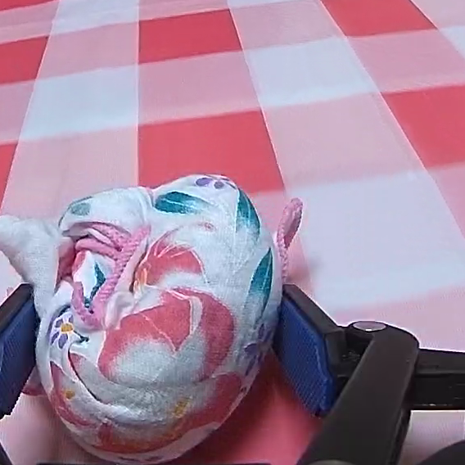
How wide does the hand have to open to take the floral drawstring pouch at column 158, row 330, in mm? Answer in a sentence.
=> To fit around the floral drawstring pouch at column 158, row 330, the fingers should spread 49 mm.
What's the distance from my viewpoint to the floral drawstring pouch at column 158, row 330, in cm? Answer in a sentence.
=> The range from the camera to the floral drawstring pouch at column 158, row 330 is 9.8 cm.
